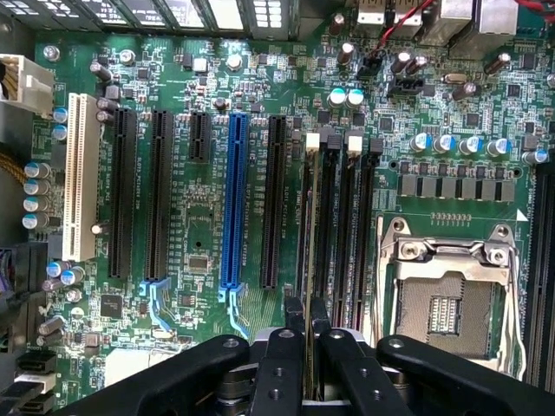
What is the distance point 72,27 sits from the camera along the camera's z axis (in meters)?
0.181

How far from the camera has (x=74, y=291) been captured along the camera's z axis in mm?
186

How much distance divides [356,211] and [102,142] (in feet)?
0.467

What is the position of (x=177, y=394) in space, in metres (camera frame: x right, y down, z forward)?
(-0.025, 0.045, 0.083)

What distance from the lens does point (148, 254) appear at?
0.179 metres

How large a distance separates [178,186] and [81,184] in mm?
47

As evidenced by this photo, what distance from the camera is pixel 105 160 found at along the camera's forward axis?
0.608ft

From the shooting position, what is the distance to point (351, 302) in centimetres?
18.3

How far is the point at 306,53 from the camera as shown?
0.598 ft

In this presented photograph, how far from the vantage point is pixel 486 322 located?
182mm

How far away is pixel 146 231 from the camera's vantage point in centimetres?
18.4

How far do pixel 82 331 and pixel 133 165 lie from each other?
0.097 meters

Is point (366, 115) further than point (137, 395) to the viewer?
Yes

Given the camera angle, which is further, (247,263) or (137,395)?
(247,263)

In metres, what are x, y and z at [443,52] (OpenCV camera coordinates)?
(0.089, -0.085, 0.180)

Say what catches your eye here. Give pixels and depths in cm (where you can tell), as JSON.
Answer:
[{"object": "motherboard", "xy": [199, 260], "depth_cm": 18.6}, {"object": "ram", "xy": [309, 277]}]

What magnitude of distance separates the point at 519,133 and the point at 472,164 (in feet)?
0.098
